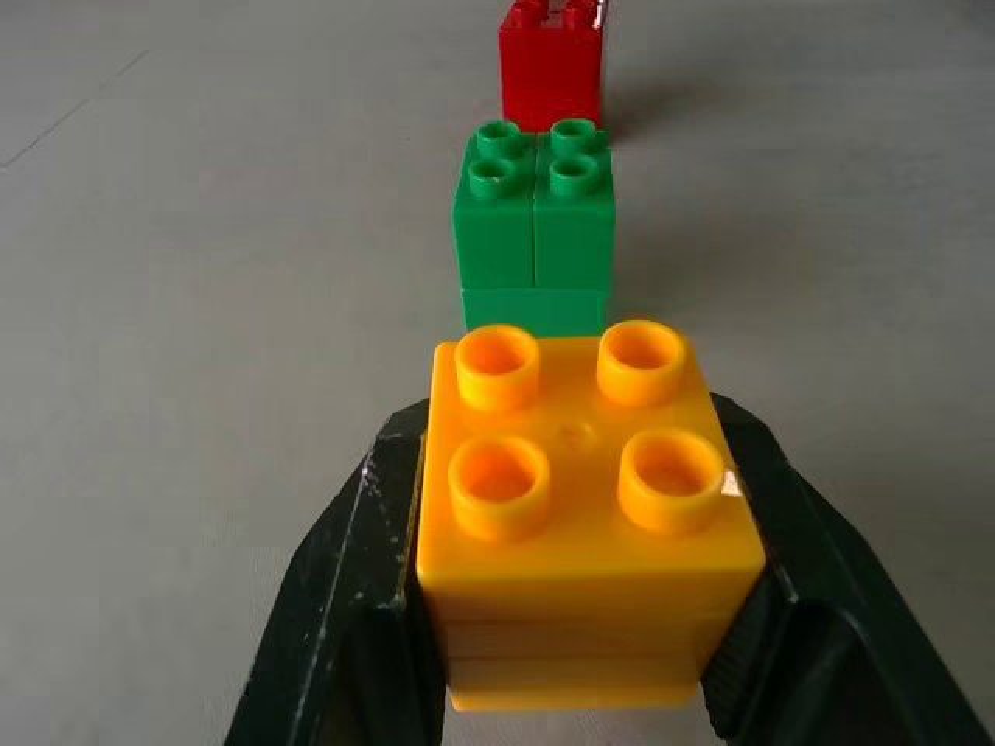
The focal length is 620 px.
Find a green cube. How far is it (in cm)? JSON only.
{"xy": [492, 205], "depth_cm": 12.2}
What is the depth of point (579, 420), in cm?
6.9
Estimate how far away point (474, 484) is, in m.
0.06
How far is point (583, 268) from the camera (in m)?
0.13
